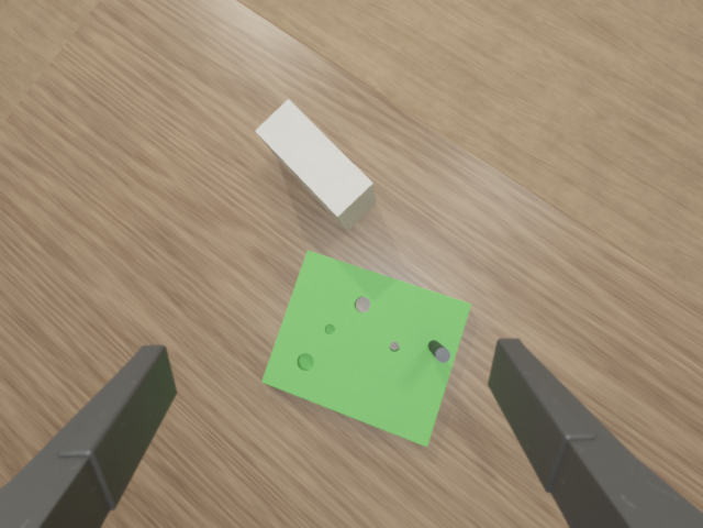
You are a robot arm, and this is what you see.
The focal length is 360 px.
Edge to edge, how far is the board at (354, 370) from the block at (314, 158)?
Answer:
0.9 in
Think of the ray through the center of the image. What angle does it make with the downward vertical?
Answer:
9°
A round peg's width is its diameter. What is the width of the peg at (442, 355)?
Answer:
0.3 in
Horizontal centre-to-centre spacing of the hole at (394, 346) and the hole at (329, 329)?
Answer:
1.8 in
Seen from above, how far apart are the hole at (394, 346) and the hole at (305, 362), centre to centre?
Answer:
2.5 in
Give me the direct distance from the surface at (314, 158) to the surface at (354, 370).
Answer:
5.7 in
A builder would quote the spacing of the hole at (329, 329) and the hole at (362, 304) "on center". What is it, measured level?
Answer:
1.1 in
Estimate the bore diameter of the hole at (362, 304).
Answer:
0.4 in
